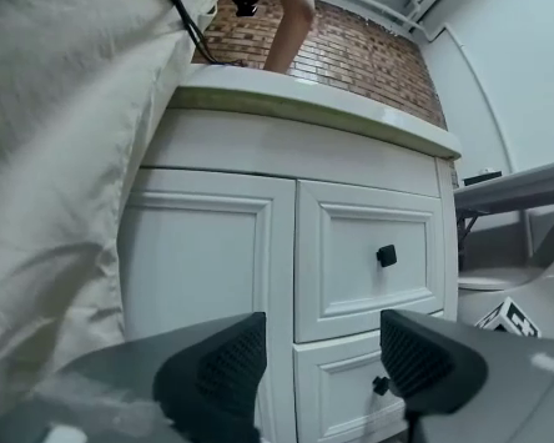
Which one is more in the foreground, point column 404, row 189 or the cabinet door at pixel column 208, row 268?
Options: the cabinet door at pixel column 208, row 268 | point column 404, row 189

the cabinet door at pixel column 208, row 268

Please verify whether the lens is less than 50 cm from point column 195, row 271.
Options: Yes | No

Yes

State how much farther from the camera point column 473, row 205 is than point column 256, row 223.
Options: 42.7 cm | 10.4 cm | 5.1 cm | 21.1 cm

21.1 cm

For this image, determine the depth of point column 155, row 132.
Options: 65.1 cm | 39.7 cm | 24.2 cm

24.2 cm

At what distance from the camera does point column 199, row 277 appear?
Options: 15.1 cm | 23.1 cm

23.1 cm

